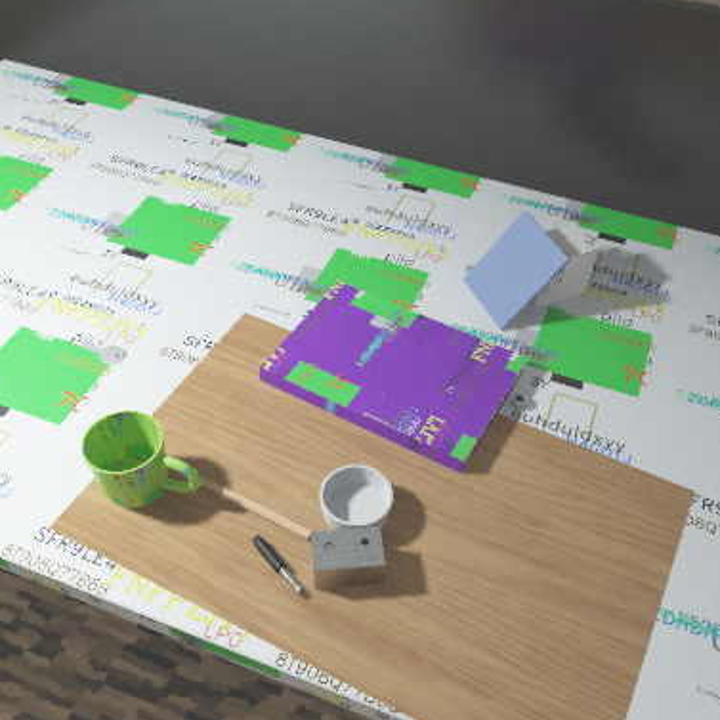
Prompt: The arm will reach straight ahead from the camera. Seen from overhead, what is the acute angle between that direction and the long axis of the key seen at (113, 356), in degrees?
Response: 68 degrees

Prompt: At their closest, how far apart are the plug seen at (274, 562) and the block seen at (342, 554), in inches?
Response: 0.4 inches

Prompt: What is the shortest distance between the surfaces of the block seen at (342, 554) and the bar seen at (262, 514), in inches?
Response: 0.4 inches

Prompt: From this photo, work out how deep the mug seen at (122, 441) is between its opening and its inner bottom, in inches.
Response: 2.3 inches

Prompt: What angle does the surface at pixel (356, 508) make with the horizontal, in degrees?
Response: 0 degrees

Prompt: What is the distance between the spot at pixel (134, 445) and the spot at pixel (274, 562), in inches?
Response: 7.4 inches

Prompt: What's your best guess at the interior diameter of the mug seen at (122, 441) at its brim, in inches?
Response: 2.7 inches

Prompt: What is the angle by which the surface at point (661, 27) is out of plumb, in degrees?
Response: 0 degrees

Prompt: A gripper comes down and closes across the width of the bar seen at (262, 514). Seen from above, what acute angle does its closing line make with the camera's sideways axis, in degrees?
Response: 62 degrees

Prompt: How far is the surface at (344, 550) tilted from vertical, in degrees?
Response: 89 degrees

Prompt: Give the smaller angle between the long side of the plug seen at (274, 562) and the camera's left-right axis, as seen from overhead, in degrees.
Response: 51 degrees

